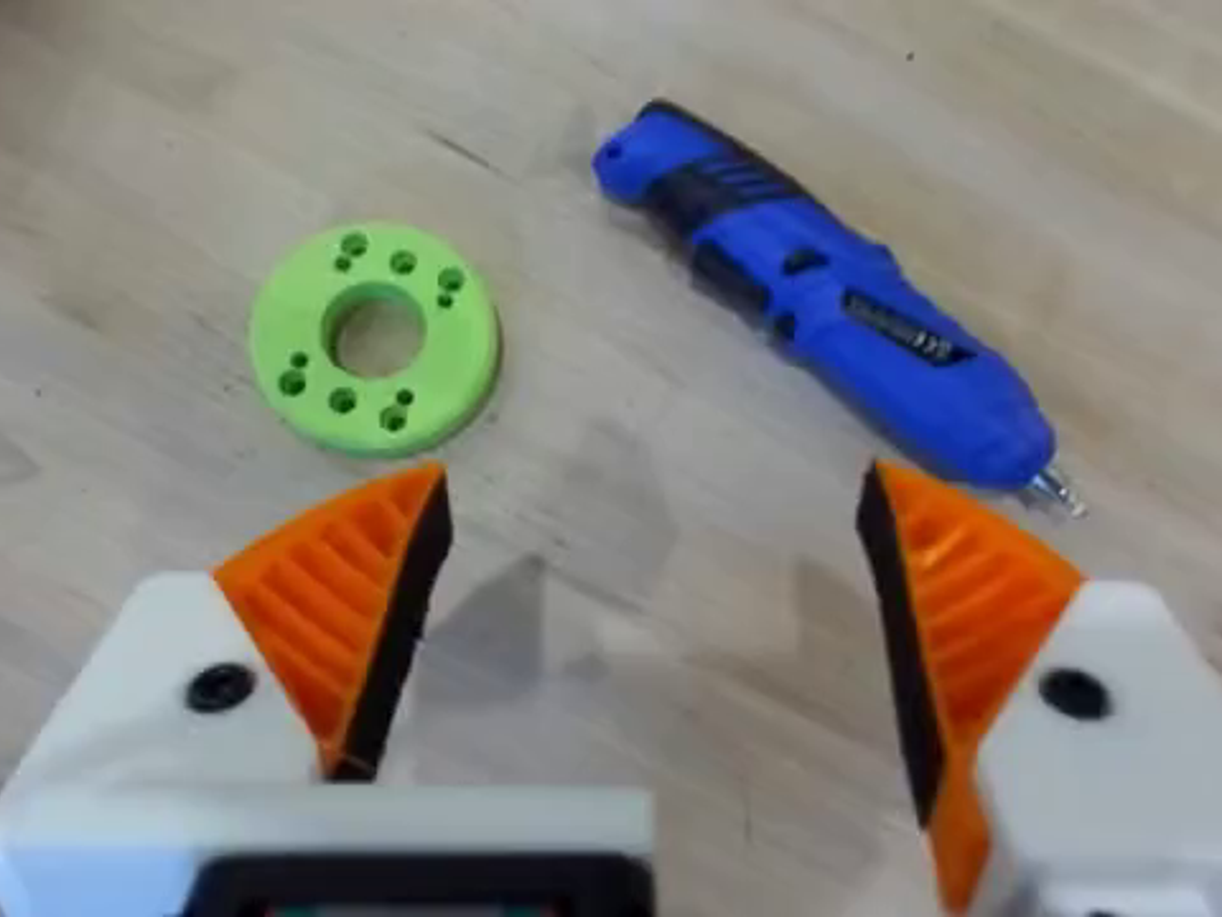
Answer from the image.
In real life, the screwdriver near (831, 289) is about 23.5 centimeters long.
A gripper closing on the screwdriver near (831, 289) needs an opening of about 5.1 centimeters.
